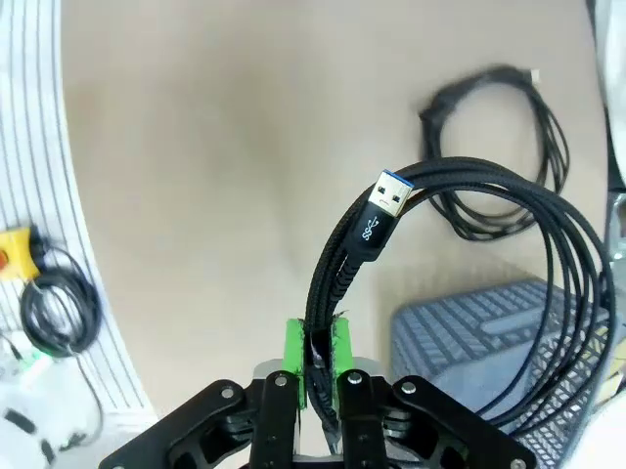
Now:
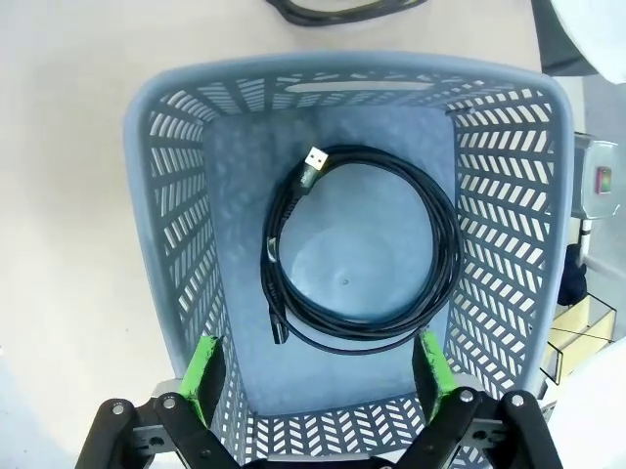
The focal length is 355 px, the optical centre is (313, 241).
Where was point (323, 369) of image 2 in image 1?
hidden
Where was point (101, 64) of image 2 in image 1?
[305, 263]
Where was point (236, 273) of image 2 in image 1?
hidden
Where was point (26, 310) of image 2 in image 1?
hidden
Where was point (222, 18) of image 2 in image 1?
[408, 228]
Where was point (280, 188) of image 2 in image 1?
hidden
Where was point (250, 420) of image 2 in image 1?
out of view
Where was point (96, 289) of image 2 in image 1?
hidden
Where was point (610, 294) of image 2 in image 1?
out of view
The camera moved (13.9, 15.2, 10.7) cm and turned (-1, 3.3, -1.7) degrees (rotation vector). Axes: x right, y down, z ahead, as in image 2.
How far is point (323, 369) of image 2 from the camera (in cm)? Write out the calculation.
Match in image 1: hidden, so can't triangulate
Depth ≈ 31.8 cm
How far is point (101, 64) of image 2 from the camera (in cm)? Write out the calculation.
Match in image 1: (305, 263)
Lens distortion: too large to triangulate
Depth ≈ 21.8 cm
